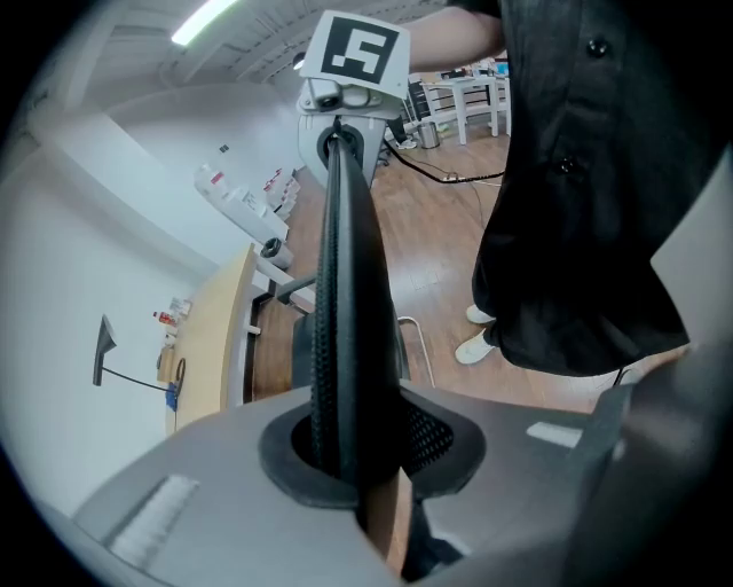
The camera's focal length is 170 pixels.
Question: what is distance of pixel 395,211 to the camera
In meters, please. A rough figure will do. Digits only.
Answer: 1.5

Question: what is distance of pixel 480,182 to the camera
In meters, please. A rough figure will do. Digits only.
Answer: 1.2

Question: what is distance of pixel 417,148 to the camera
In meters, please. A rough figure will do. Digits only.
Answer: 1.9

